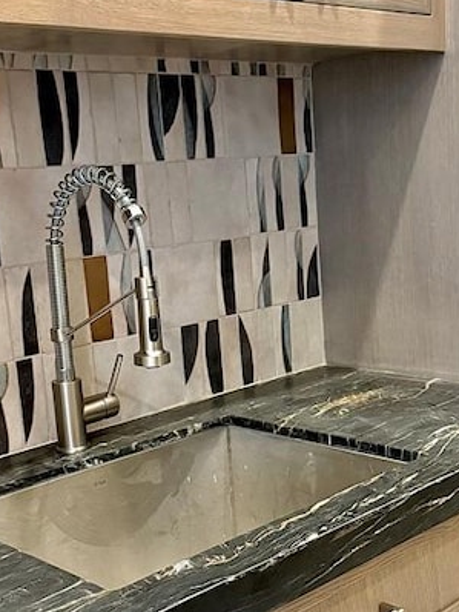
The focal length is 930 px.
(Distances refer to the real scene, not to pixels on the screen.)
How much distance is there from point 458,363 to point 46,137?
2.64 ft

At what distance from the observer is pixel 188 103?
1.60 meters

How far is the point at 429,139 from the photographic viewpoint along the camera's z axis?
1.64m

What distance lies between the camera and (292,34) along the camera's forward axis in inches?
51.9

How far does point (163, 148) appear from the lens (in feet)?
5.15

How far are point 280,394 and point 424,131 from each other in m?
0.53

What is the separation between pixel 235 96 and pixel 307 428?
62cm

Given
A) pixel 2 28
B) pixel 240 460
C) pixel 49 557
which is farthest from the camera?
pixel 240 460

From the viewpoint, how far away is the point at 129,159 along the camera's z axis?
4.99 feet

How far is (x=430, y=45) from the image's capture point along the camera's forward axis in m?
1.56

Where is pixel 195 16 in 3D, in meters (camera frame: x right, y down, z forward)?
(-0.04, -0.36, 1.19)

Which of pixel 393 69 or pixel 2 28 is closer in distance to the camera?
pixel 2 28

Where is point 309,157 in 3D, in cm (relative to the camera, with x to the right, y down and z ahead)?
(15, -29, 182)

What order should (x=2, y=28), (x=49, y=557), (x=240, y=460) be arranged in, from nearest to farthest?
(x=2, y=28) → (x=49, y=557) → (x=240, y=460)

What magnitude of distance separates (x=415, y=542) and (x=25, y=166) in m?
0.77

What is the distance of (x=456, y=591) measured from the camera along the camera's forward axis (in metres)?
1.24

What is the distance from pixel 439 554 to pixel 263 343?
2.13 feet

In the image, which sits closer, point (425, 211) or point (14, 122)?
point (14, 122)

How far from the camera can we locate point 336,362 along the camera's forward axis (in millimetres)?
1868

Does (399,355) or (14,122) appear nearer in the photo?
(14,122)

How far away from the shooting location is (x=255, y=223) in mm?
1728

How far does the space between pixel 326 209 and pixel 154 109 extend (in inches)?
17.2

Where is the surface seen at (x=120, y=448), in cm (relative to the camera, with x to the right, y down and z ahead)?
(-17, 22, 141)
